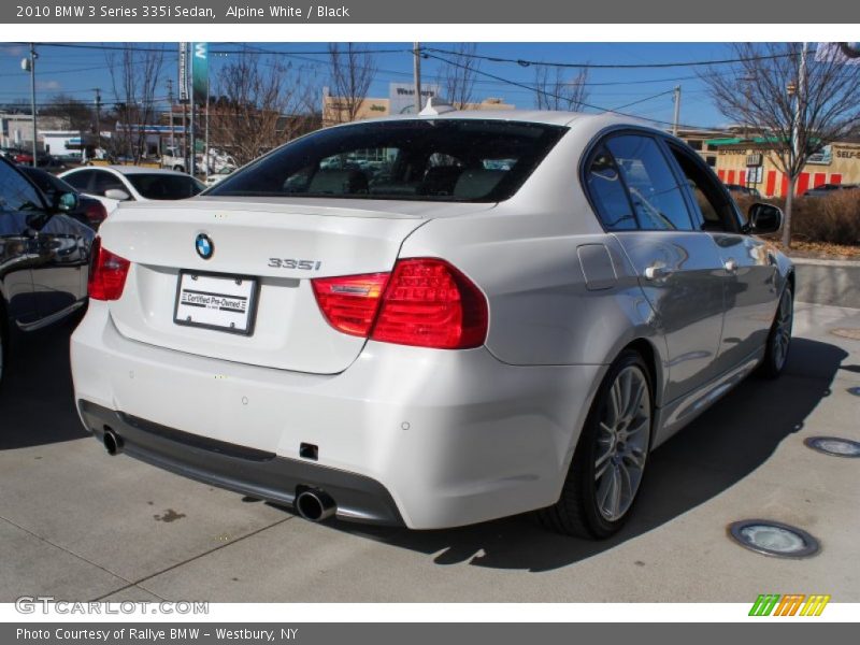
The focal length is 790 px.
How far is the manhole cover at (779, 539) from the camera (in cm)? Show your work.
Edges: (726, 530), (821, 547)
Physical size ≈ 40.6 cm
Size in the image = √((821 − 726)² + (547 − 530)²) = 97 px
Distance = focal length × physical size ÷ size in the image = 790 × 40.6 ÷ 97 = 330.7 cm
